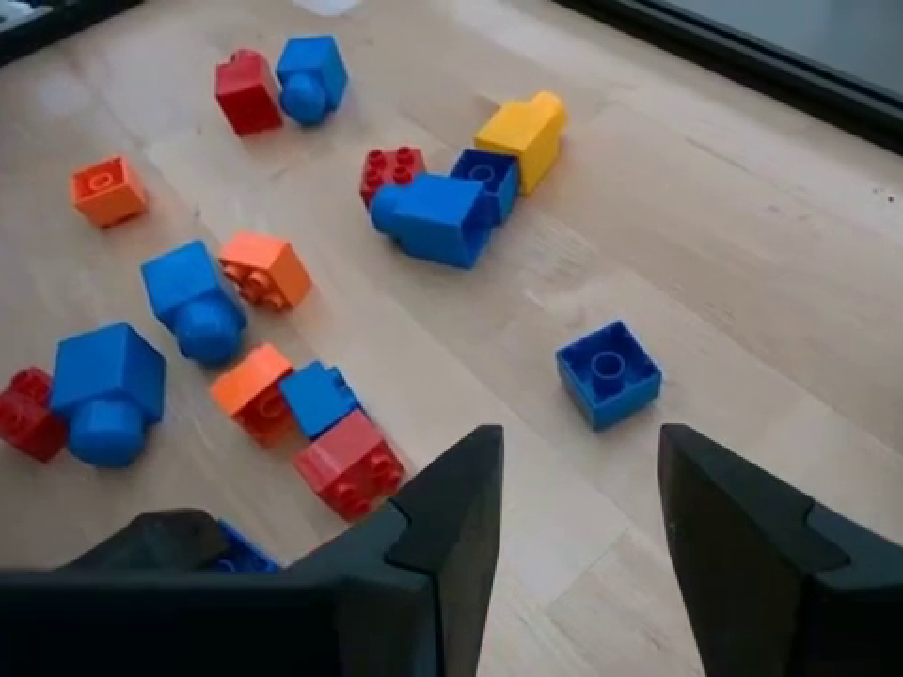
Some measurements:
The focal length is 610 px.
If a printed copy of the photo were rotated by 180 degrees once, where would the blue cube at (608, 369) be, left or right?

Left.

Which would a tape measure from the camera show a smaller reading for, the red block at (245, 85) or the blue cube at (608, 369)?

The blue cube.

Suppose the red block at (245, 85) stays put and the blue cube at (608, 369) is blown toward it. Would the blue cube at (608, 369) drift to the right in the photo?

No.

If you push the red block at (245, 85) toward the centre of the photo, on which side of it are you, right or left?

Left.

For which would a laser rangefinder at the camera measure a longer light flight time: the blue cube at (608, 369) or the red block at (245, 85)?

The red block.

